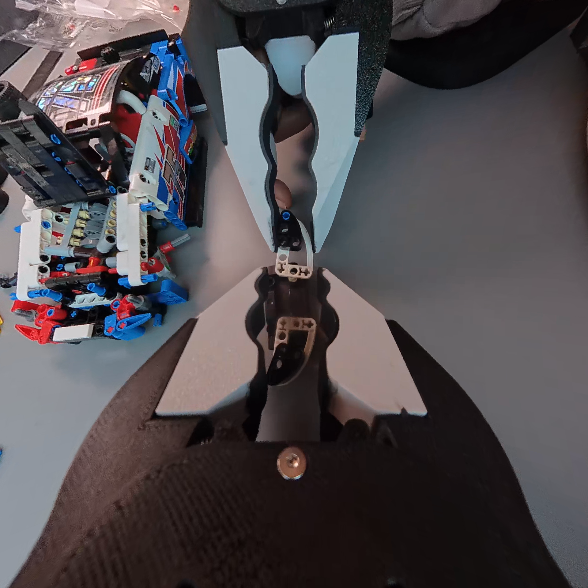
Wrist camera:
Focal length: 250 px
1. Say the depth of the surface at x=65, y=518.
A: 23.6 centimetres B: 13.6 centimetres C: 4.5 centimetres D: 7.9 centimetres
C
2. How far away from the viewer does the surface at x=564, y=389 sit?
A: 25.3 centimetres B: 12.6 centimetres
B
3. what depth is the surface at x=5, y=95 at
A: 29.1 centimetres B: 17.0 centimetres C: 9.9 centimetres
A
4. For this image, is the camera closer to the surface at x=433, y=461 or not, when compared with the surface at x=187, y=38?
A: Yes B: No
A
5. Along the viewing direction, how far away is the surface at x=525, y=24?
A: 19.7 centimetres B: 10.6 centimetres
A
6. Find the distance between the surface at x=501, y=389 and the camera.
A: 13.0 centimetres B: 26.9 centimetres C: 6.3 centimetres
A
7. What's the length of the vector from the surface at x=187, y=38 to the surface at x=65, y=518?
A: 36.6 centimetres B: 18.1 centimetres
B
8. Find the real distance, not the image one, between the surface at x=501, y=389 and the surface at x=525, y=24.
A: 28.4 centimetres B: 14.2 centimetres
A
